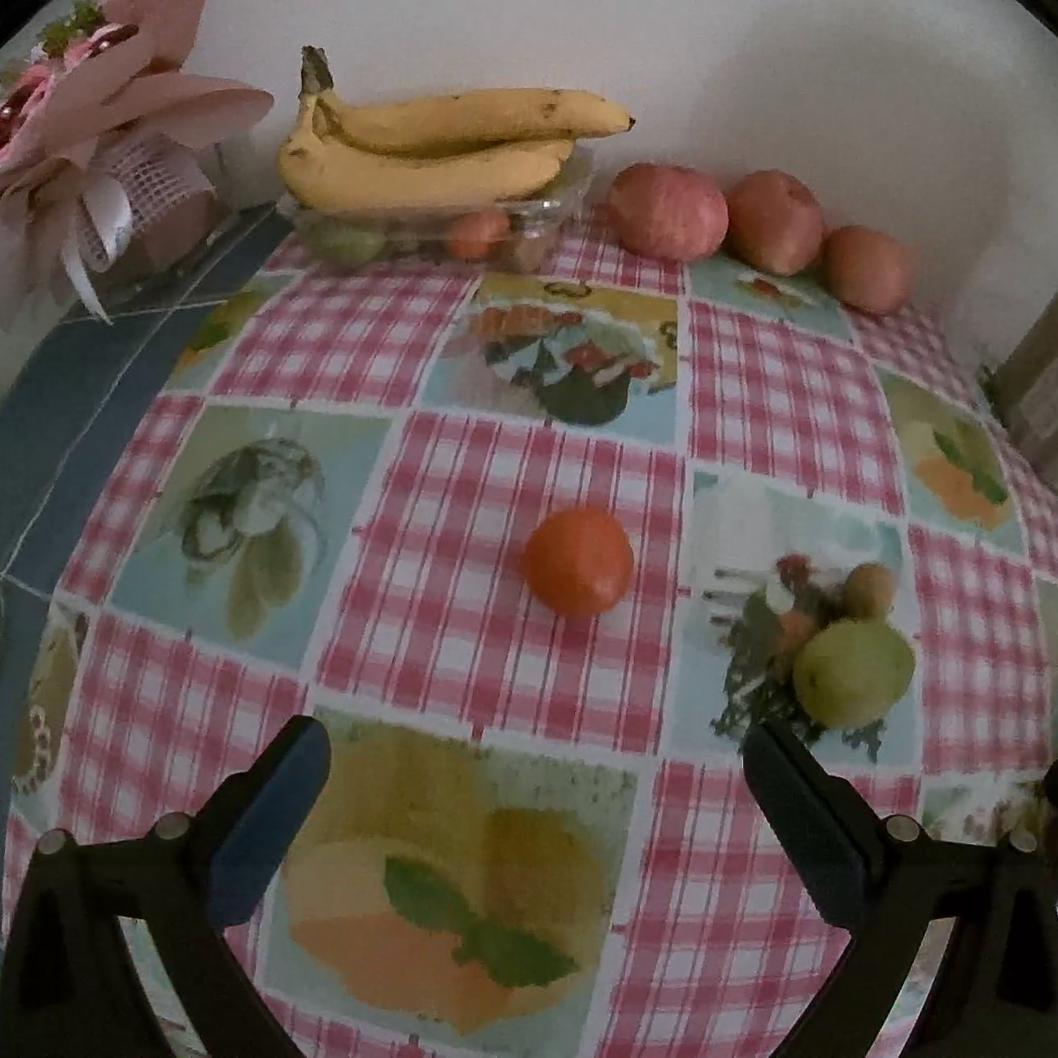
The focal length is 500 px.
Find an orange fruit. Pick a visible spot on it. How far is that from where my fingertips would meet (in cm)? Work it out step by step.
Where the fingertips would meet: at (531, 703), depth ≈ 13.1 cm
Orange fruit: at (579, 560), depth ≈ 15.3 cm
Ahead = object depth - fingertip depth = 15.3 - 13.1 = 2.2 cm
Right of the fingertips ≈ 1.5 cm
Down from the fingertips ≈ -3.9 cm
Distance = √(ahead² + right² + down²) = √(2.2² + 1.5² + (-3.9)²) = 4.7 cm
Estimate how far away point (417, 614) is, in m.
0.174
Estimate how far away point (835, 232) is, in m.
0.245
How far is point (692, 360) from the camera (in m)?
0.228
